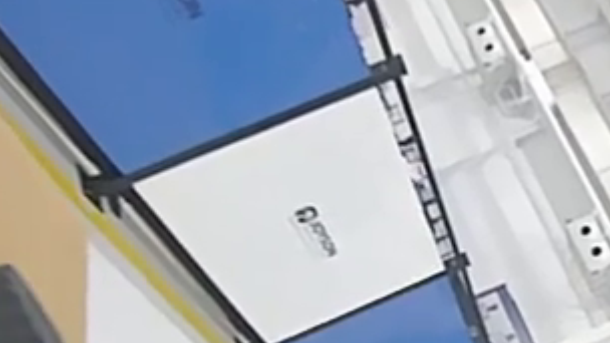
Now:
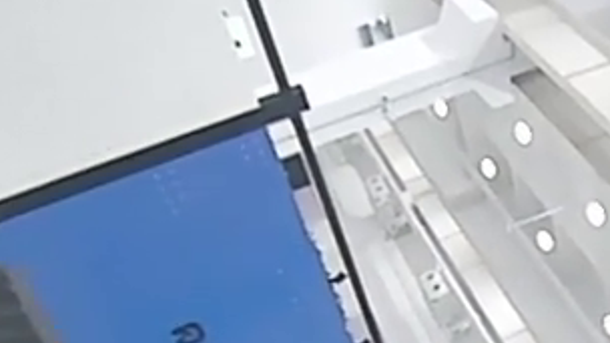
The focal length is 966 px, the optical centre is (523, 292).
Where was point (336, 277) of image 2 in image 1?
out of view
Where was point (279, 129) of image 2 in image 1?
out of view
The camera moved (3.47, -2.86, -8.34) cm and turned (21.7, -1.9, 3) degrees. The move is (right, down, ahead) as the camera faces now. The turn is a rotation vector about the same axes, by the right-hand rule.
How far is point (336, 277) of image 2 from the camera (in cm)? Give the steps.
In image 1: out of view, so can't triangulate
Estimated depth ≈ 302.0 cm
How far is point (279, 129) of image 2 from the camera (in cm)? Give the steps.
In image 1: out of view, so can't triangulate
Estimated depth ≈ 265.5 cm
